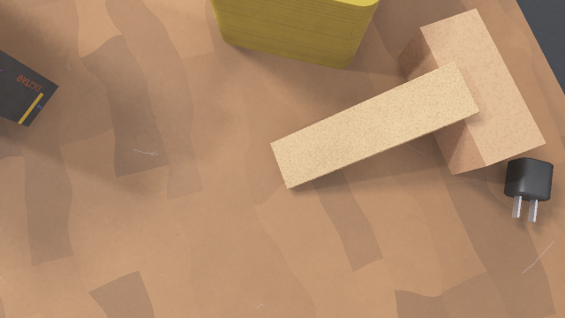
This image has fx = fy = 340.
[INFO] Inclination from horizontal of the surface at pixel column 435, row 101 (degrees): 20
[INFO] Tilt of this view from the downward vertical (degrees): 10
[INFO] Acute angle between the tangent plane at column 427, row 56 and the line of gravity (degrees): 1
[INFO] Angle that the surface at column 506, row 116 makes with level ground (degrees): 0
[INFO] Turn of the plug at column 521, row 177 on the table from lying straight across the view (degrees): 76
